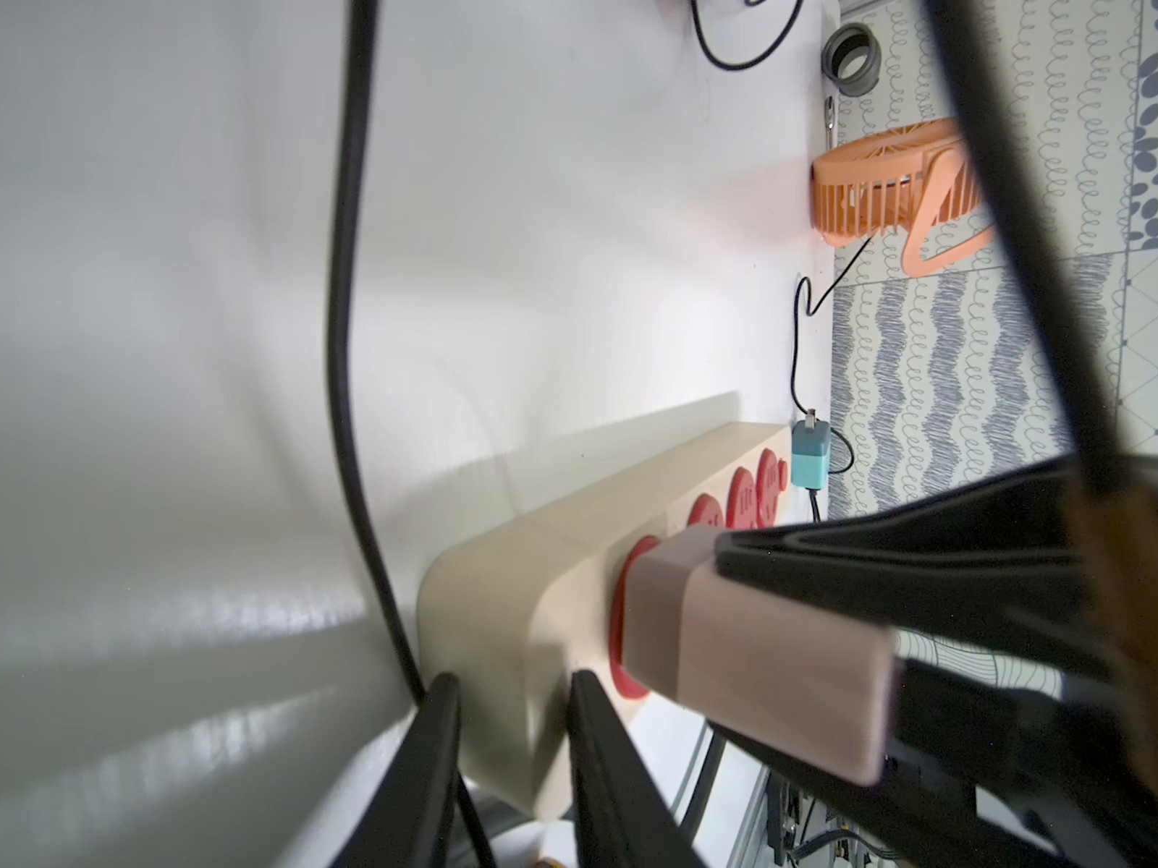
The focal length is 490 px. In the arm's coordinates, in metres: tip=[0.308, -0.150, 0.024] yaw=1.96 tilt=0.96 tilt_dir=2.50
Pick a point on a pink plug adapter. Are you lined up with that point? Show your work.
Pink plug adapter: pixel (787, 670)
Spot straight below the gripper: (518, 699)
Offset right in the picture ≈ 0.018 m
Offset up in the picture ≈ 0.012 m
Picture right, in the arm's axes = (cos(yaw), sin(yaw)) = (cos(1.96), sin(1.96)) = (-0.379, 0.925)
Picture up, in the arm's axes = (-sin(yaw), cos(yaw)) = (-0.925, -0.379)
Move = offset right * picture right + offset up * picture up = 0.018 * (-0.379, 0.925) + 0.012 * (-0.925, -0.379) = (-0.018, 0.012) m
New position = tip + move = (0.308, -0.150) + (-0.018, 0.012) = (0.290, -0.138) m
Distance to move = sqrt((-0.018)^2 + 0.012^2) = 0.022 m
Lined up (within 0.02 m)? 0.022 >= 0.02, so no
